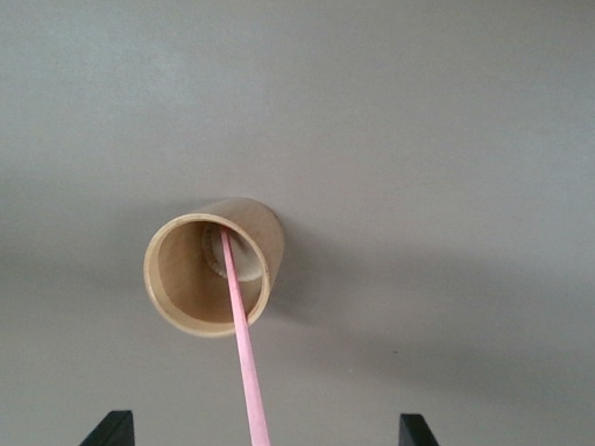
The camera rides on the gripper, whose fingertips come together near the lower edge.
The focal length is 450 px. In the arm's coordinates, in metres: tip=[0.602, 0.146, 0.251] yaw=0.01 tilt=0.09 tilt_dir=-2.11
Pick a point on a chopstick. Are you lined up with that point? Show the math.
Chopstick: pixel (242, 353)
Spot straight below the gripper: (299, 272)
Gap right in the picture ≈ -0.027 m
Gap up in the picture ≈ -0.015 m
Picture right, in the arm's axes = (cos(yaw), sin(yaw)) = (cos(0.01), sin(0.01)) = (1.000, 0.010)
Picture up, in the arm's axes = (-sin(yaw), cos(yaw)) = (-0.010, 1.000)
Move = gap right × picture right + gap up × picture up = -0.027 × (1.000, 0.010) + (-0.015) × (-0.010, 1.000) = (-0.027, -0.015) m
Target = tip + move = (0.602, 0.146) + (-0.027, -0.015) = (0.575, 0.131) m
Distance to move = √((-0.027)² + (-0.015)²) = 0.031 m
Lined up (within 0.02 m)? 0.031 ≥ 0.02, so no
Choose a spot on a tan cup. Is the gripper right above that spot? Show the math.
Tan cup: pixel (160, 294)
Spot straight below the gripper: (299, 272)
Gap right in the picture ≈ -0.087 m
Gap up in the picture ≈ 0.013 m (measured in the arm's xy plane; from this camera angle, the point appears below the landing spot)
Picture right, in the arm's axes = (cos(yaw), sin(yaw)) = (cos(0.01), sin(0.01)) = (1.000, 0.010)
Picture up, in the arm's axes = (-sin(yaw), cos(yaw)) = (-0.010, 1.000)
Move = gap right × picture right + gap up × picture up = -0.087 × (1.000, 0.010) + 0.013 × (-0.010, 1.000) = (-0.087, 0.012) m
Target = tip + move = (0.602, 0.146) + (-0.087, 0.012) = (0.515, 0.158) m
Distance to move = √((-0.087)² + 0.012²) = 0.088 m
Lined up (within 0.02 m)? 0.088 ≥ 0.02, so no
